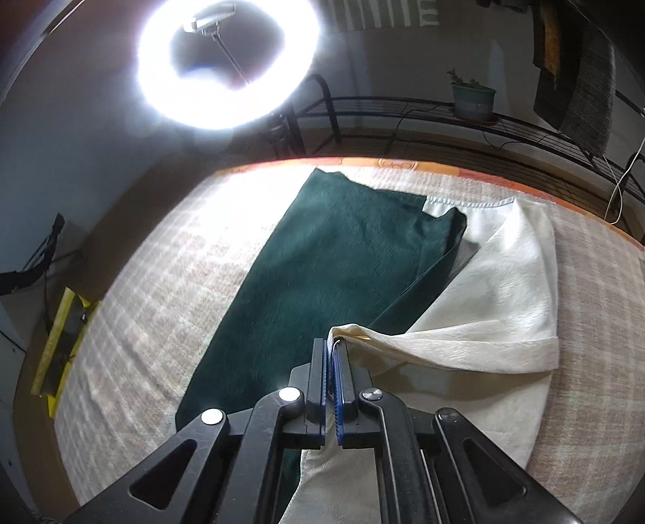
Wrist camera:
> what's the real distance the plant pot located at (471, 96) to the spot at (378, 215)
26.1 inches
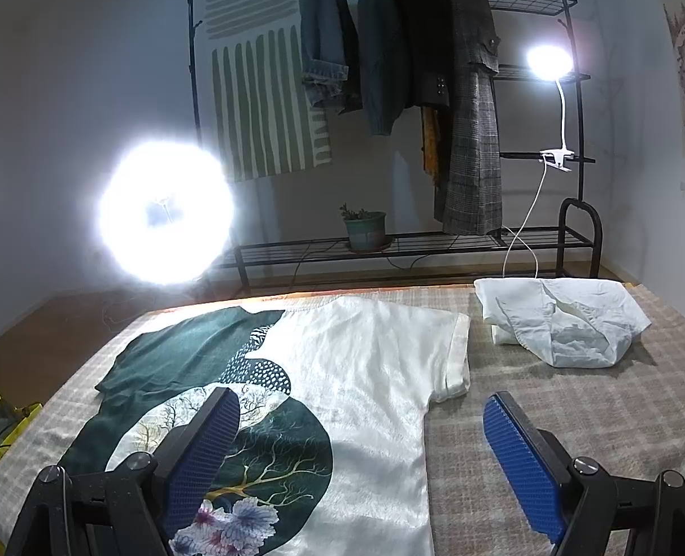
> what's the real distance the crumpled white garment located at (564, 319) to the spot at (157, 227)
30.2 inches
